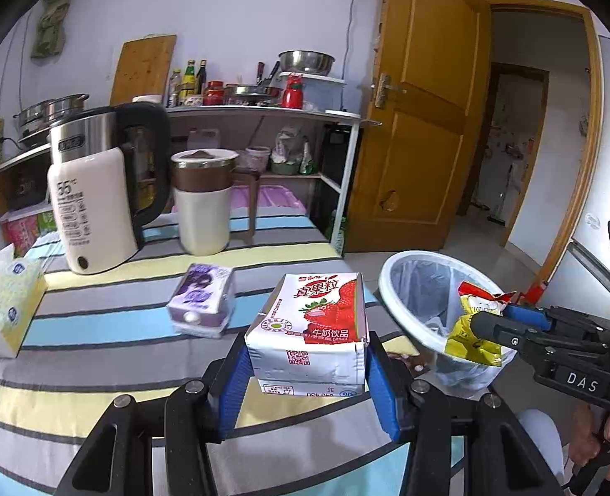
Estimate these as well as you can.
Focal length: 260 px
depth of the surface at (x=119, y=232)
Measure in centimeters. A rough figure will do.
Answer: Approx. 29 cm
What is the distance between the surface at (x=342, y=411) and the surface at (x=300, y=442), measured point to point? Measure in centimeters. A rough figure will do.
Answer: Approx. 4 cm
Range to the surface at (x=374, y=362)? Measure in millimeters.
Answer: Approx. 95 mm
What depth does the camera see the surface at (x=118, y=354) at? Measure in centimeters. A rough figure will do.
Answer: Approx. 18 cm
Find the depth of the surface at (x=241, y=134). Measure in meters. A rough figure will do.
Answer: Approx. 1.24 m
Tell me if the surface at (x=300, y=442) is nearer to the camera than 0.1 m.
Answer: Nope
